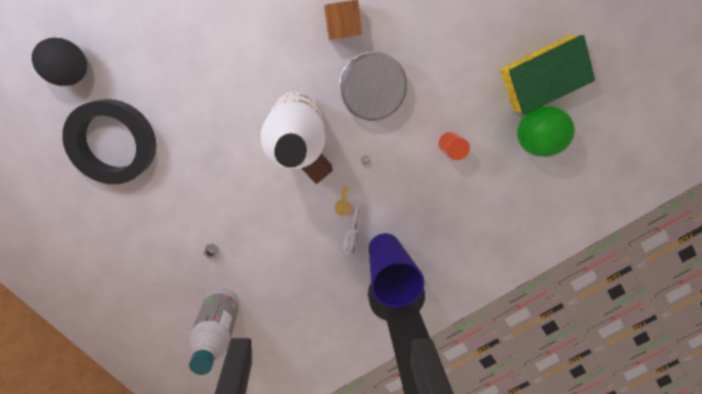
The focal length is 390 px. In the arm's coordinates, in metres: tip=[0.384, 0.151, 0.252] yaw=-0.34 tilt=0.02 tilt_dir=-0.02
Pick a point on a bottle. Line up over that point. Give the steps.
Bottle: pixel (293, 125)
Where the gripper would land: (318, 155)
Gap right in the image: about -0.026 m
Gap up in the image: about 0.037 m
Image right, in the arm's axes = (cos(yaw), sin(yaw)) = (cos(-0.34), sin(-0.34)) = (0.943, -0.333)
Image up, in the arm's axes = (-sin(yaw), cos(yaw)) = (0.333, 0.943)
Move = gap right * image right + gap up * image up = -0.026 * (0.943, -0.333) + 0.037 * (0.333, 0.943) = (-0.012, 0.044) m
New position = tip + move = (0.384, 0.151) + (-0.012, 0.044) = (0.372, 0.195) m
Distance to move = sqrt((-0.012)^2 + 0.044^2) = 0.046 m
Lined up before moving (within 0.02 m)? 0.046 >= 0.02, so no
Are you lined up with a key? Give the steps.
Key: pixel (344, 204)
Where the gripper would land: (318, 155)
Gap right in the image: about 0.042 m
Gap up in the image: about -0.109 m
Image right, in the arm's axes = (cos(yaw), sin(yaw)) = (cos(-0.34), sin(-0.34)) = (0.943, -0.333)
Image up, in the arm's axes = (-sin(yaw), cos(yaw)) = (0.333, 0.943)
Move = gap right * image right + gap up * image up = 0.042 * (0.943, -0.333) + (-0.109) * (0.333, 0.943) = (0.003, -0.117) m
New position = tip + move = (0.384, 0.151) + (0.003, -0.117) = (0.387, 0.034) m
Distance to move = sqrt(0.003^2 + (-0.117)^2) = 0.117 m
Lined up (within 0.02 m)? 0.117 >= 0.02, so no
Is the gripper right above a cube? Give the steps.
Cube: pixel (318, 169)
Where the gripper would land: (318, 155)
Gap right in the image: about 0.003 m
Gap up in the image: about -0.047 m
Image right, in the arm's axes = (cos(yaw), sin(yaw)) = (cos(-0.34), sin(-0.34)) = (0.943, -0.333)
Image up, in the arm's axes = (-sin(yaw), cos(yaw)) = (0.333, 0.943)
Move = gap right * image right + gap up * image up = 0.003 * (0.943, -0.333) + (-0.047) * (0.333, 0.943) = (-0.013, -0.045) m
New position = tip + move = (0.384, 0.151) + (-0.013, -0.045) = (0.371, 0.106) m
Distance to move = sqrt((-0.013)^2 + (-0.045)^2) = 0.047 m
Lined up (within 0.02 m)? 0.047 >= 0.02, so no
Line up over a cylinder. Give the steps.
Cylinder: pixel (453, 145)
Where the gripper would land: (318, 155)
Gap right in the image: about 0.179 m
Gap up in the image: about -0.009 m (measured in the arm's xy plane; from this camera angle, the point appears above the landing spot)
Image right, in the arm's axes = (cos(yaw), sin(yaw)) = (cos(-0.34), sin(-0.34)) = (0.943, -0.333)
Image up, in the arm's axes = (-sin(yaw), cos(yaw)) = (0.333, 0.943)
Move = gap right * image right + gap up * image up = 0.179 * (0.943, -0.333) + (-0.009) * (0.333, 0.943) = (0.166, -0.068) m
New position = tip + move = (0.384, 0.151) + (0.166, -0.068) = (0.550, 0.083) m
Distance to move = sqrt(0.166^2 + (-0.068)^2) = 0.179 m
Lined up before moving (within 0.02 m)? 0.179 >= 0.02, so no
